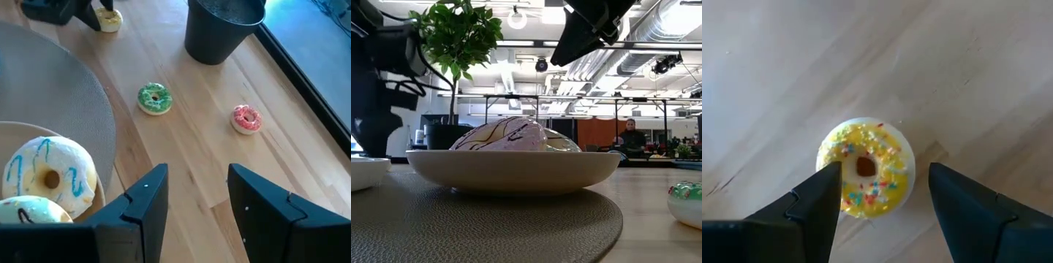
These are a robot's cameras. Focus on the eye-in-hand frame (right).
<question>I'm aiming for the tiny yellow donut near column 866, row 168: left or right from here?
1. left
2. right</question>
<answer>1</answer>
